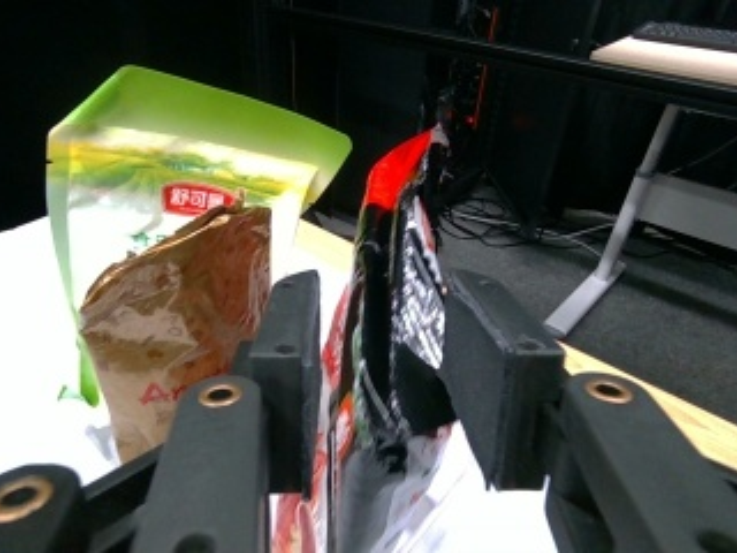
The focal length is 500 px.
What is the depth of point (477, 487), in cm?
30.0
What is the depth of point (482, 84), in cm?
184.9
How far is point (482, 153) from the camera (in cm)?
201.5
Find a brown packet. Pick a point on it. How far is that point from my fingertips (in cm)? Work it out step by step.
Where the fingertips would meet: at (379, 305), depth ≈ 11.2 cm
Brown packet: at (176, 300), depth ≈ 19.7 cm
Ahead = object depth − fingertip depth = 19.7 − 11.2 = 8.5 cm
Right of the fingertips ≈ -7.3 cm
Down from the fingertips ≈ 0.3 cm
Distance = √(ahead² + right² + down²) = √(8.5² + (-7.3)² + 0.3²) = 11.2 cm
